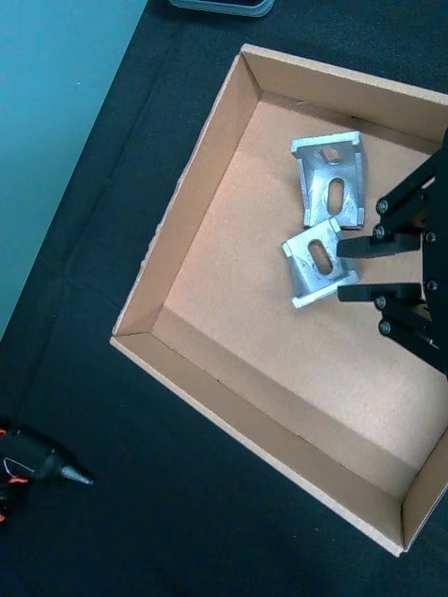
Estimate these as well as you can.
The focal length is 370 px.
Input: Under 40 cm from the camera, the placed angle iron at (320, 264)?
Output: Yep
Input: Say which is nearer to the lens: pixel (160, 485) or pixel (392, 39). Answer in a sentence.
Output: It's pixel (392, 39).
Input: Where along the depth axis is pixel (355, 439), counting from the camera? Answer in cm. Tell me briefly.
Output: 21.4 cm from the camera.
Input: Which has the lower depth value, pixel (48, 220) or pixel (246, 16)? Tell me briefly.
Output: Pixel (246, 16), it seems.
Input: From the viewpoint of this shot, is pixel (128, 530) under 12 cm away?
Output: Nope
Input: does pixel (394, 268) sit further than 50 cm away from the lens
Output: Nope
